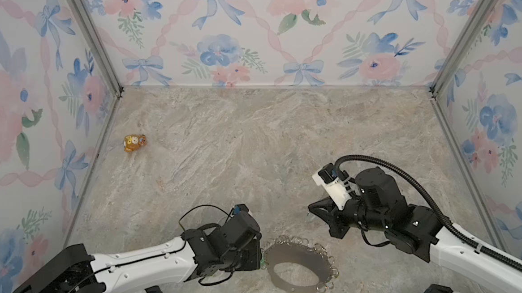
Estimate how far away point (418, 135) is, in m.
1.10
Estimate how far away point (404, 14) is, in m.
1.04
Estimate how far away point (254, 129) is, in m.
1.12
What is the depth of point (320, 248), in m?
0.86
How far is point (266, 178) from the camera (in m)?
1.00
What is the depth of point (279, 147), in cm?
107.6
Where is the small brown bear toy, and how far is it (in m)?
(131, 142), 1.040 m
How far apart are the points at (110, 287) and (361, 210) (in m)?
0.46
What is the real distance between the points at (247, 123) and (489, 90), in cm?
74.8
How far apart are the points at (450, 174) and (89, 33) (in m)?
1.19
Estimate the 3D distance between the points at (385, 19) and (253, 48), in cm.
43.0
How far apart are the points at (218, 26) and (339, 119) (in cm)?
50.9
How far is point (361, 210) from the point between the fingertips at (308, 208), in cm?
14.8
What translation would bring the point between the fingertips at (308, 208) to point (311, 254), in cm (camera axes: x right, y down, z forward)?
1.9, 14.0, 7.7
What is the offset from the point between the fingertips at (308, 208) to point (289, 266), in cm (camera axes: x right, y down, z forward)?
-4.0, 16.2, 5.7
